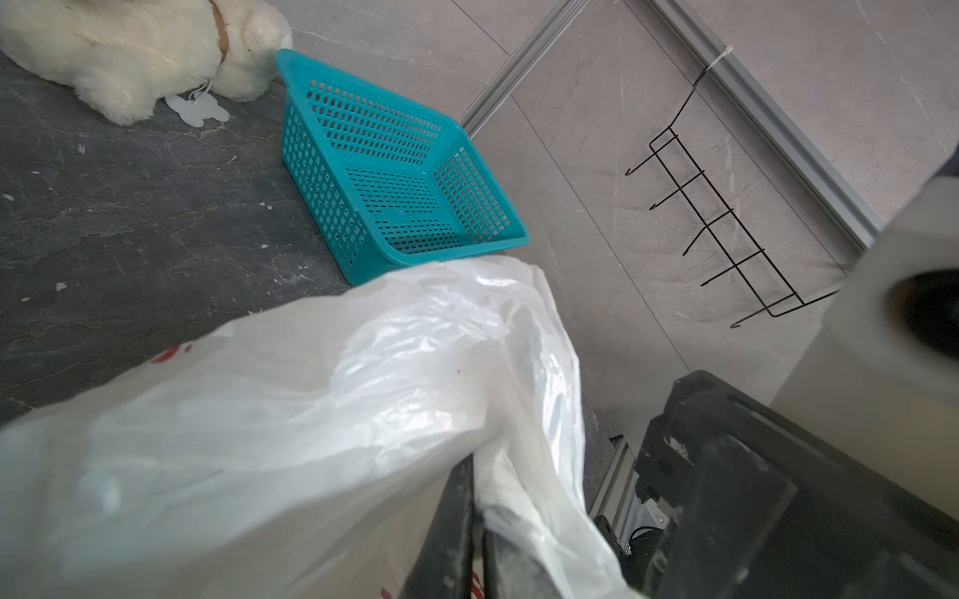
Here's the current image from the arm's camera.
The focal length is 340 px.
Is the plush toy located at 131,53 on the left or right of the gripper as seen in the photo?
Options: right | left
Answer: left
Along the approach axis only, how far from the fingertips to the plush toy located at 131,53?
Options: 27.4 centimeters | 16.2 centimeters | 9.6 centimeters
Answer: 27.4 centimeters
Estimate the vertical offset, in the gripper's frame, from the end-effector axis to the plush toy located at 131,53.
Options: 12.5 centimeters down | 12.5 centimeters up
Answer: 12.5 centimeters up
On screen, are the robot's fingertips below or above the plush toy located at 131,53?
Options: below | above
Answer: below
